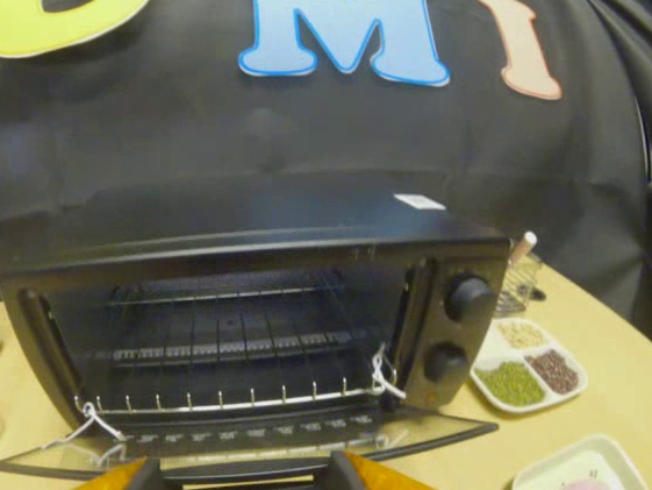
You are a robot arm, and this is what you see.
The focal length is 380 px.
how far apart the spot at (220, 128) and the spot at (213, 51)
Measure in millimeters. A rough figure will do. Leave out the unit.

139

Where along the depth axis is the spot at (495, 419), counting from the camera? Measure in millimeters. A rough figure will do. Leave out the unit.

314

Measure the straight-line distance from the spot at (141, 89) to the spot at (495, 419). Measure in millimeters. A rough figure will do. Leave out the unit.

639

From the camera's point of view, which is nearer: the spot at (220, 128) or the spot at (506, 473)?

spot at (506, 473)

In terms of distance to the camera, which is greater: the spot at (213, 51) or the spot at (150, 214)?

spot at (213, 51)

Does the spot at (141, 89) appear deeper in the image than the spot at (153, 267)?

yes

